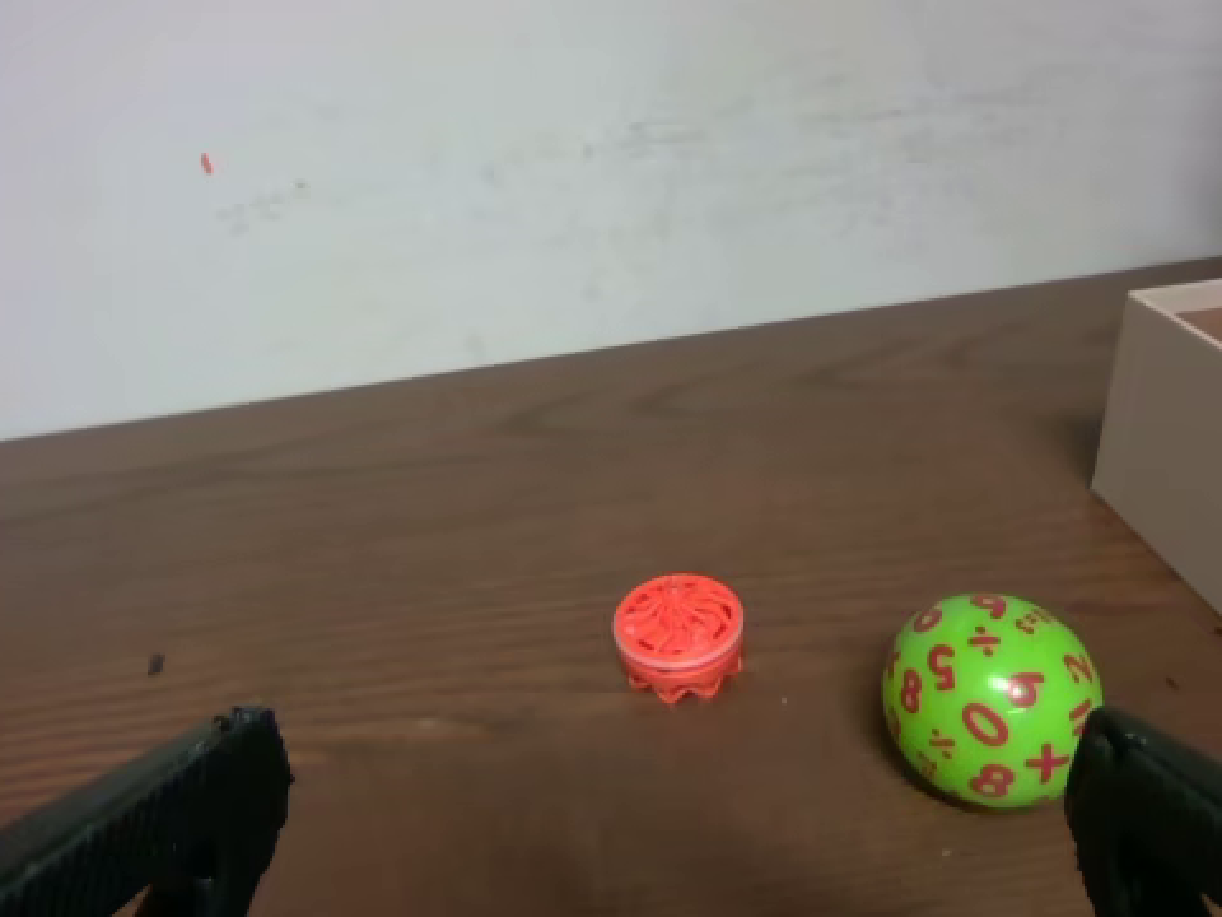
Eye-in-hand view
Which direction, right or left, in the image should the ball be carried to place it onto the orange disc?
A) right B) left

B)

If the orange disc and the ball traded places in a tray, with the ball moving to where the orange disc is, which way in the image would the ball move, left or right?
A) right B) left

B)

